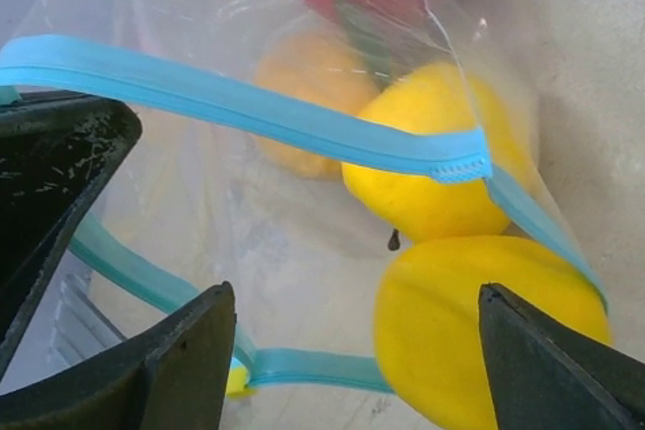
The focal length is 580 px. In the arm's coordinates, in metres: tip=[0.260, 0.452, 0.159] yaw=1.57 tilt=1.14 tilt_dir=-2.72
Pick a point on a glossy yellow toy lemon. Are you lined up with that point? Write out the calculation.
Glossy yellow toy lemon: pixel (426, 316)
Where the gripper would land if it went straight down: (437, 306)
Gap right in the picture ~ -0.004 m
Gap up in the picture ~ -0.003 m
Picture right, in the arm's axes = (cos(yaw), sin(yaw)) = (cos(1.57), sin(1.57)) = (0.001, 1.000)
Picture up, in the arm's axes = (-sin(yaw), cos(yaw)) = (-1.000, 0.001)
Move = gap right * picture right + gap up * picture up = -0.004 * (0.001, 1.000) + (-0.003) * (-1.000, 0.001) = (0.003, -0.004) m
Target = tip + move = (0.260, 0.452) + (0.003, -0.004) = (0.263, 0.448) m
Length of the move = sqrt(0.003**2 + (-0.004)**2) = 0.005 m
Lined up (within 0.02 m)? 0.005 < 0.02, so yes
